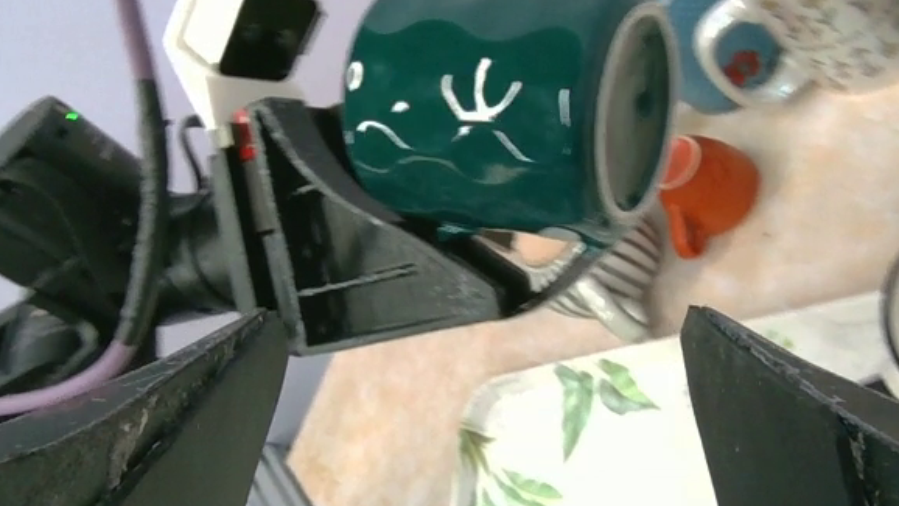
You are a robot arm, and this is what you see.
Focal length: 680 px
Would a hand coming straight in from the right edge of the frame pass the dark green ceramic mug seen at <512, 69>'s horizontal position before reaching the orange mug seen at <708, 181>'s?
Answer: no
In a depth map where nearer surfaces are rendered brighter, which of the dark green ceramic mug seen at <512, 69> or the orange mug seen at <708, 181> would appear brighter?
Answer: the dark green ceramic mug
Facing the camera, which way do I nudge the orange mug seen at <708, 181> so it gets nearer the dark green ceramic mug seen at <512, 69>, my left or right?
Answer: right
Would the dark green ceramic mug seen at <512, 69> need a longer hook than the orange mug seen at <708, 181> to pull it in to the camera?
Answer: no
